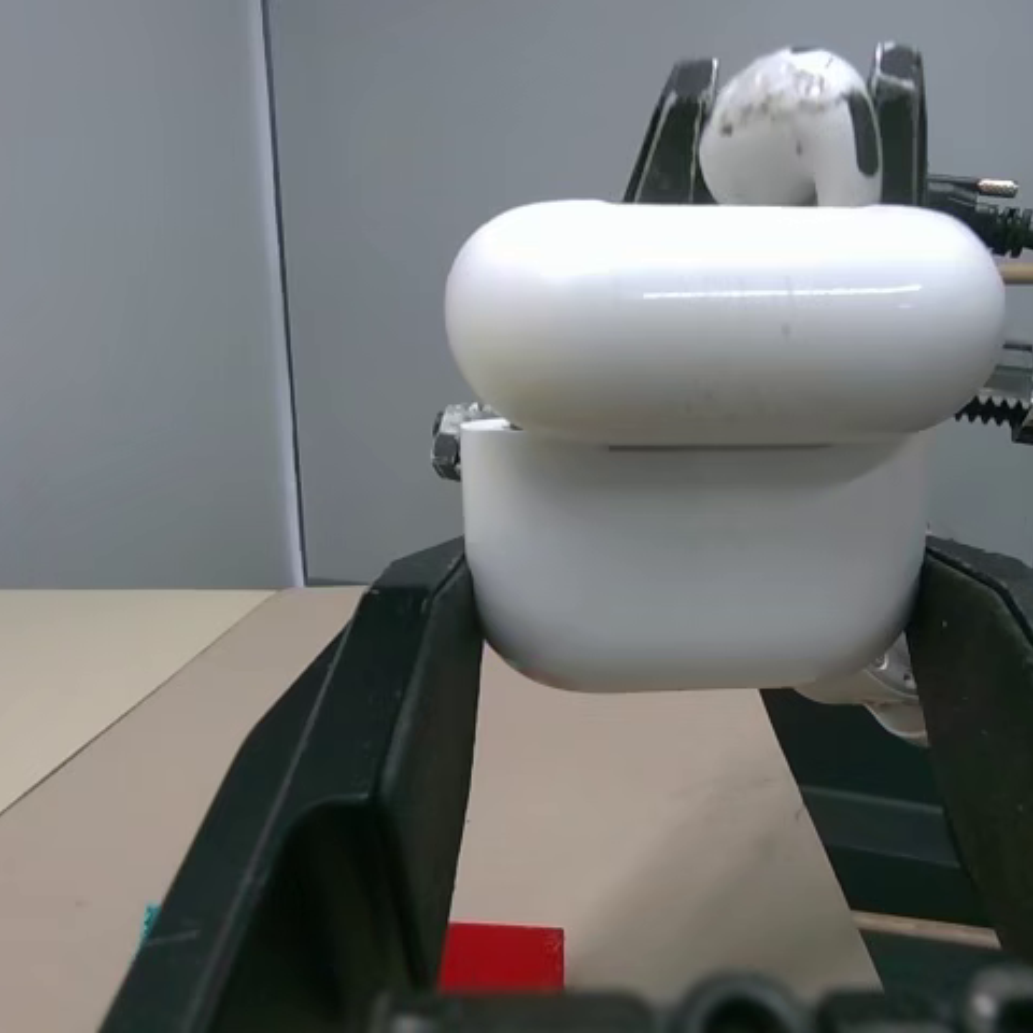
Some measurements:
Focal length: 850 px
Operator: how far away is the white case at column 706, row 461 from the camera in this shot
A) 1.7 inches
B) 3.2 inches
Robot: B) 3.2 inches
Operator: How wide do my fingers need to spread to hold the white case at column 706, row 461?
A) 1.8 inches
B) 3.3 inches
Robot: A) 1.8 inches
